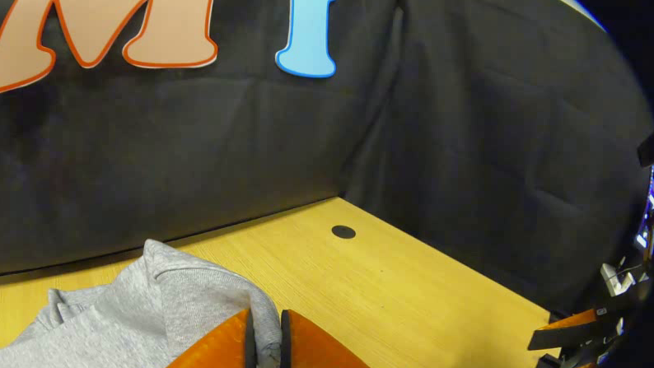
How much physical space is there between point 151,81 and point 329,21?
0.344m

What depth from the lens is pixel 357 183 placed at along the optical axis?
70.5 centimetres

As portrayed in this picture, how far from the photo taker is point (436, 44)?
1.884ft

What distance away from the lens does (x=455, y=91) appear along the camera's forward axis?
1.902ft

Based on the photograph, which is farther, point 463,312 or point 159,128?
point 463,312

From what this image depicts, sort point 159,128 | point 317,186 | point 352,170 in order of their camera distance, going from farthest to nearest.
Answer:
point 352,170
point 317,186
point 159,128

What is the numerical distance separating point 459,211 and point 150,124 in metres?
0.705

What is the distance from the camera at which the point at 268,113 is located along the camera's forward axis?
405mm

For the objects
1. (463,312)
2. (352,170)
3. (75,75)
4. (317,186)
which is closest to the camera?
(75,75)

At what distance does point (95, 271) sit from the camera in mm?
256

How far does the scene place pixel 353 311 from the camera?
0.339 metres

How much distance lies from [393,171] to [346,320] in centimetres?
50.9

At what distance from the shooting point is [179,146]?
316 mm

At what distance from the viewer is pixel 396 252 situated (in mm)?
511

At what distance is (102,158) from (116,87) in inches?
4.05

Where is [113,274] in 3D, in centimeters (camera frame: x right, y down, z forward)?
(-30.9, 15.0, 27.1)

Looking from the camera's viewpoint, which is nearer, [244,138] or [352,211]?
[244,138]

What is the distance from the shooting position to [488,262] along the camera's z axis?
23.74 inches

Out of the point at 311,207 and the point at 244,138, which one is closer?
the point at 244,138

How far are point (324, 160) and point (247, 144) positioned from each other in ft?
0.643

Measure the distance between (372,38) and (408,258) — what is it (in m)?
0.555

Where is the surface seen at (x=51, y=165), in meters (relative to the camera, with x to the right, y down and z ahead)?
(-0.317, -0.036, 0.181)

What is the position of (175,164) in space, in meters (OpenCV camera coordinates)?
(-0.208, -0.035, 0.321)
